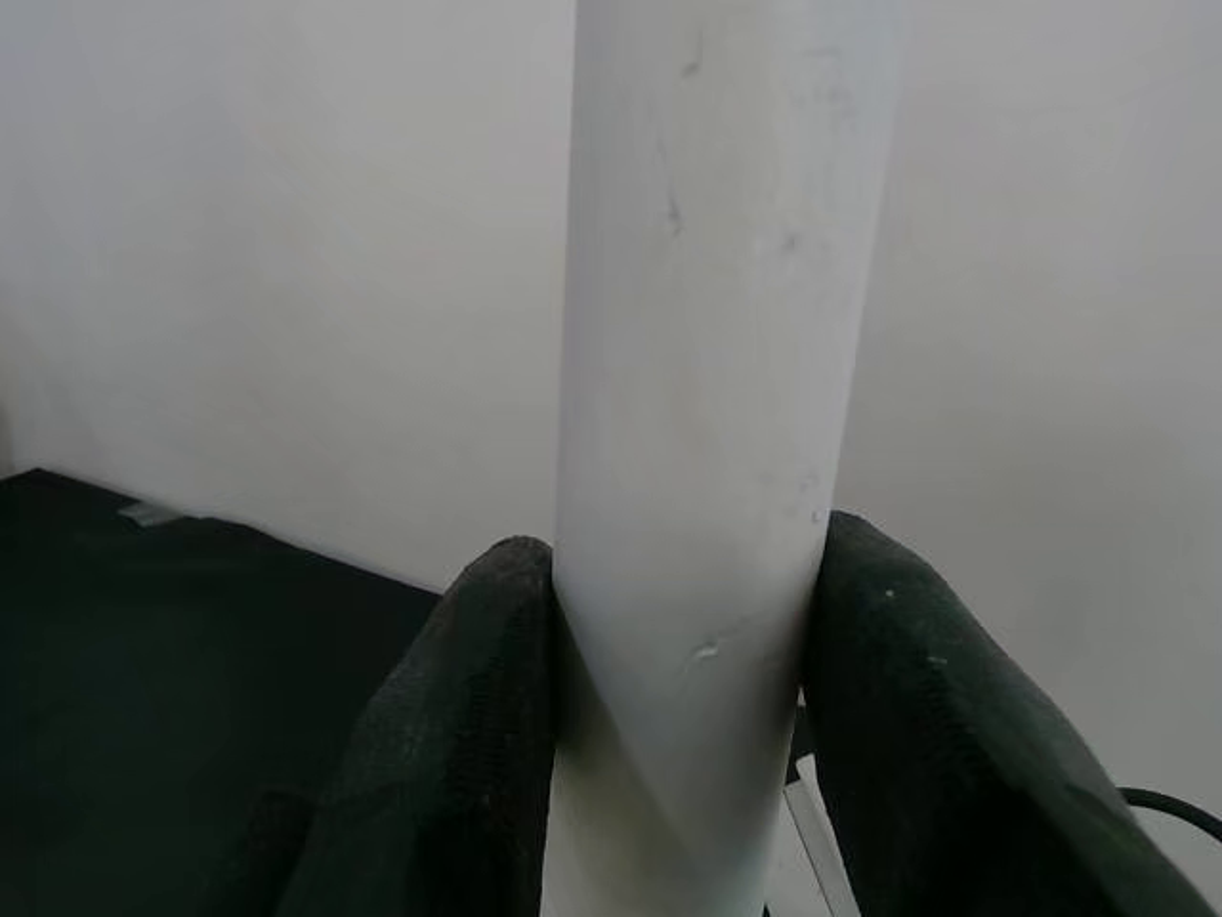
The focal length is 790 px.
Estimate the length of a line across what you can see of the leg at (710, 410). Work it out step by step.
Actual size ≈ 2.8 cm
Edges: (561, 404), (845, 417)
Apparent size = sqrt((845 - 561)^2 + (417 - 404)^2) = 284 px
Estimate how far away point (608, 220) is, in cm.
7.0
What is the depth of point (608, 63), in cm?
6.8
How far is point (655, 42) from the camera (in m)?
0.064
